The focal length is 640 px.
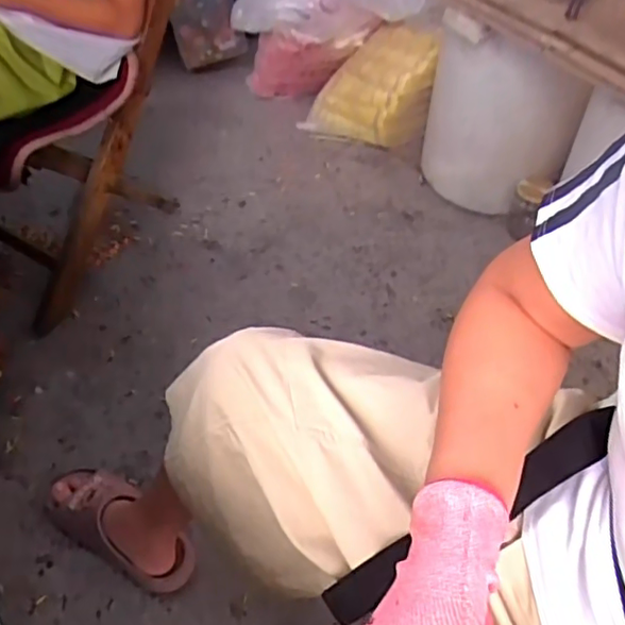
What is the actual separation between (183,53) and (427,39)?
25.32 inches

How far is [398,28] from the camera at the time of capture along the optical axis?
1.431 m

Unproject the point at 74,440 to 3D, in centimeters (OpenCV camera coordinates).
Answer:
(-38.2, 20.6, 102.2)

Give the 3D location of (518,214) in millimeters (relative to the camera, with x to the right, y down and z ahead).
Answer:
(453, -216, 1399)

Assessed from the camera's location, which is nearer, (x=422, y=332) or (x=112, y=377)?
(x=112, y=377)

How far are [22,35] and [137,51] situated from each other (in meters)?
0.183

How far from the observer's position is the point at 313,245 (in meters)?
1.325

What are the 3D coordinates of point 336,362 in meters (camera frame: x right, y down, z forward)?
(0.022, 0.047, 0.597)

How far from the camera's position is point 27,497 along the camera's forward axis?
946 mm

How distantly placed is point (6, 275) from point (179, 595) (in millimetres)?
707

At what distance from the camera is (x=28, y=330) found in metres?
1.177

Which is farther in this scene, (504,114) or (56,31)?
(504,114)

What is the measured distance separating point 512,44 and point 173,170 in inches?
29.50

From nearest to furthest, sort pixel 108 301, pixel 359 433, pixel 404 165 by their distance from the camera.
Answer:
pixel 359 433, pixel 108 301, pixel 404 165

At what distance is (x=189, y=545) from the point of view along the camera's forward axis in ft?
2.936

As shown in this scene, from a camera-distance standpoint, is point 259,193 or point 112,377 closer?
point 112,377

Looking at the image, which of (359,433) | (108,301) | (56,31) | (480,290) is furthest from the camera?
(108,301)

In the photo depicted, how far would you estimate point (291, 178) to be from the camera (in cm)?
139.9

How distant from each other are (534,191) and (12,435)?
109.4cm

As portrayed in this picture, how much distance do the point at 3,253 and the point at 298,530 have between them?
36.83 inches

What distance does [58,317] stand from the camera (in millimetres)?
1188

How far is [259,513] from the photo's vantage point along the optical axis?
0.668 metres

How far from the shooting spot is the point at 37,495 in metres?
0.945
